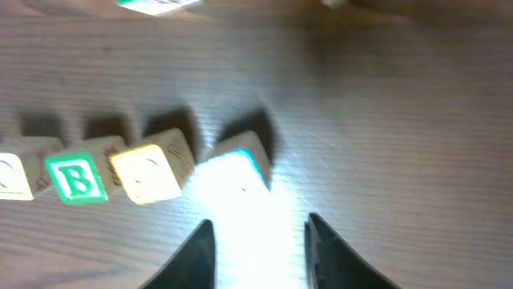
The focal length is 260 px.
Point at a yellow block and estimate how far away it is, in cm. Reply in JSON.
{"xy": [141, 164], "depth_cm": 13.7}
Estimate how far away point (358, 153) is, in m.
0.154
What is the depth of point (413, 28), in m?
0.130
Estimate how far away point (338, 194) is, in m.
0.163
